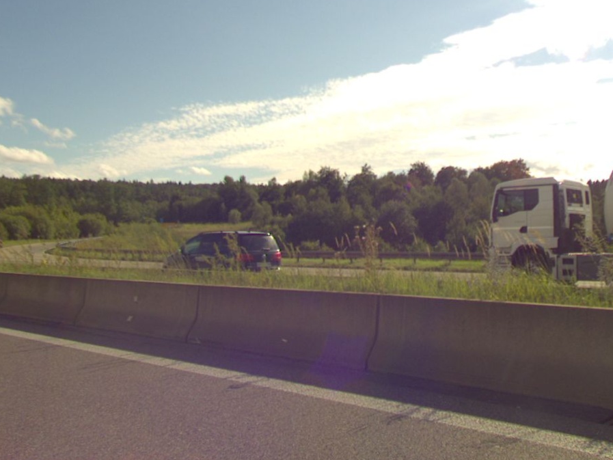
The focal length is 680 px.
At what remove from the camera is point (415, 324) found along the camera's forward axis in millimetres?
7433

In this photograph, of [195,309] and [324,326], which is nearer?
[324,326]

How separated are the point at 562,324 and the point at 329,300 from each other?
3036mm

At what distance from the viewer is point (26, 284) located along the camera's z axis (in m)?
14.6

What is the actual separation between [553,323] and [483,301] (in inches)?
33.7

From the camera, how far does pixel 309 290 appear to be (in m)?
9.08

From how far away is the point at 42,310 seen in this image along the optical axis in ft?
45.1

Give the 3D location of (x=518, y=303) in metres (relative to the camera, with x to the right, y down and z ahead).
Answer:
(2.39, 0.80, 7.50)

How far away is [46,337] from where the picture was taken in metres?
11.2

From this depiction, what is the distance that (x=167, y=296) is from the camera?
10.9 meters

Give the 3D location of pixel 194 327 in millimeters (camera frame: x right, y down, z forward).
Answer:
(-1627, 1382, 10179)

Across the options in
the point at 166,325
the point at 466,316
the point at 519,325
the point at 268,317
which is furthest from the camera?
the point at 166,325

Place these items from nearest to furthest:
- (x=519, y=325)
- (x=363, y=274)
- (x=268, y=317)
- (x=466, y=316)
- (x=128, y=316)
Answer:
1. (x=519, y=325)
2. (x=466, y=316)
3. (x=268, y=317)
4. (x=363, y=274)
5. (x=128, y=316)

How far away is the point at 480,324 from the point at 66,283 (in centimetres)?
900

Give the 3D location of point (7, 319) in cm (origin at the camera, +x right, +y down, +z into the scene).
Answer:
(-604, 177, 1437)

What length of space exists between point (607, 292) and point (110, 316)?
26.6 feet

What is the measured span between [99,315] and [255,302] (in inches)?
162

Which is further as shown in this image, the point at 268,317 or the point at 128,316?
the point at 128,316

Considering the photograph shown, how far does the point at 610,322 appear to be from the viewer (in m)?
5.92

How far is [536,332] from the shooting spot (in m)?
6.36

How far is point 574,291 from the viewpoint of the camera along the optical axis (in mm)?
7397

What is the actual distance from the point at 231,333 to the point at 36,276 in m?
6.93

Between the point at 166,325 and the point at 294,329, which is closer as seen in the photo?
the point at 294,329
